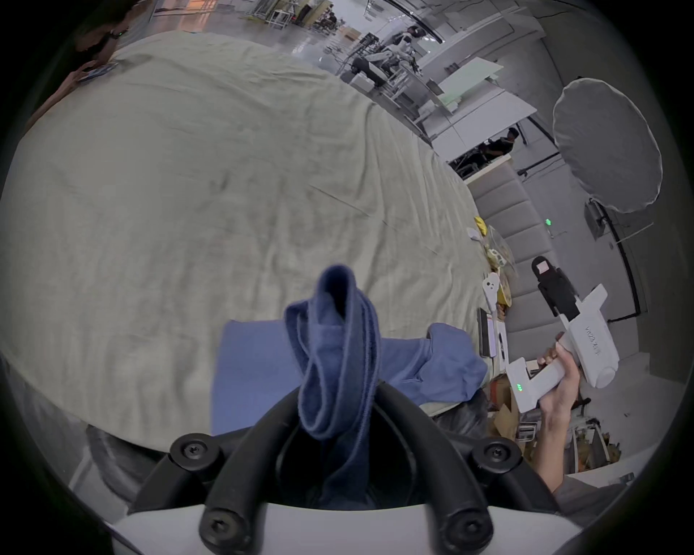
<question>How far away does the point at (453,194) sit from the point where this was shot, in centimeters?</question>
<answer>82.1 centimeters</answer>
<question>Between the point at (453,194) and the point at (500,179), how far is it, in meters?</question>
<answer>0.484 meters</answer>
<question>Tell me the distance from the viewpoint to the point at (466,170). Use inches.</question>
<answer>120.4 inches</answer>
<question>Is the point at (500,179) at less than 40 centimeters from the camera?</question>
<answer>No</answer>
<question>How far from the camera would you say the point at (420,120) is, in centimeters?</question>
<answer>300.8 centimeters</answer>
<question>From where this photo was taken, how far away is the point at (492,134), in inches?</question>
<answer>68.8 inches</answer>
